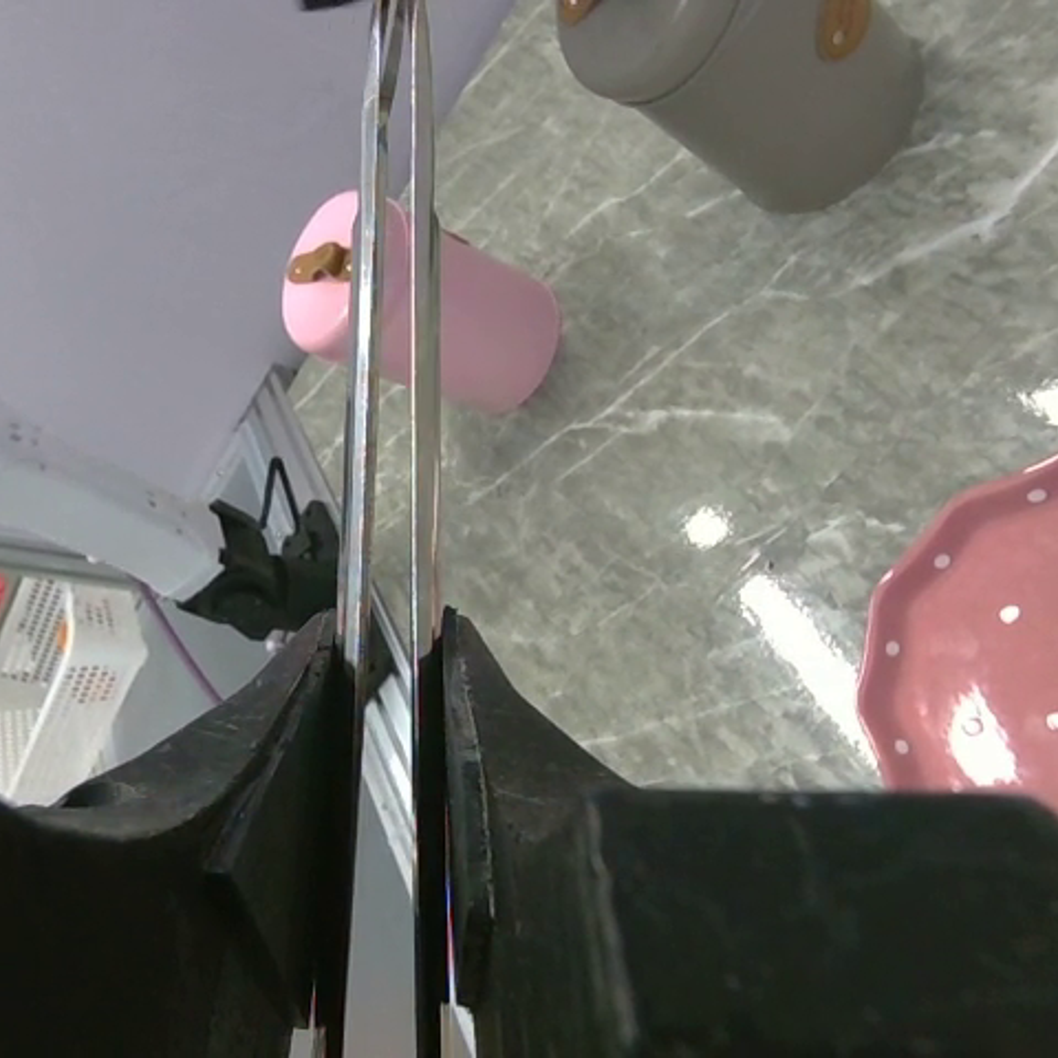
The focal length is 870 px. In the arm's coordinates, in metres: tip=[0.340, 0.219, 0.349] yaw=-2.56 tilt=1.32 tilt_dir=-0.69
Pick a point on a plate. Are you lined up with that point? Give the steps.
Plate: pixel (986, 671)
Spot straight below the gripper: (1023, 729)
Gap right in the image ≈ -0.009 m
Gap up in the image ≈ 0.024 m
Image right, in the arm's axes = (cos(yaw), sin(yaw)) = (cos(-2.56), sin(-2.56)) = (-0.836, -0.549)
Image up, in the arm's axes = (-sin(yaw), cos(yaw)) = (0.549, -0.836)
Move = gap right * image right + gap up * image up = -0.009 * (-0.836, -0.549) + 0.024 * (0.549, -0.836) = (0.021, -0.015) m
Goal = tip + move = (0.340, 0.219) + (0.021, -0.015) = (0.361, 0.204) m
Length of the move = sqrt(0.021^2 + (-0.015)^2) = 0.026 m
Lined up (within 0.02 m)? 0.026 >= 0.02, so no
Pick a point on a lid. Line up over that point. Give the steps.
Lid: pixel (633, 49)
Spot straight below the gripper: (1023, 729)
Gap right in the image ≈ -0.053 m
Gap up in the image ≈ 0.286 m
Image right, in the arm's axes = (cos(yaw), sin(yaw)) = (cos(-2.56), sin(-2.56)) = (-0.836, -0.549)
Image up, in the arm's axes = (-sin(yaw), cos(yaw)) = (0.549, -0.836)
Move = gap right * image right + gap up * image up = -0.053 * (-0.836, -0.549) + 0.286 * (0.549, -0.836) = (0.201, -0.210) m
Goal = tip + move = (0.340, 0.219) + (0.201, -0.210) = (0.541, 0.009) m
Length of the move = sqrt(0.201^2 + (-0.210)^2) = 0.291 m
Lined up already (within 0.02 m)? 0.291 >= 0.02, so no
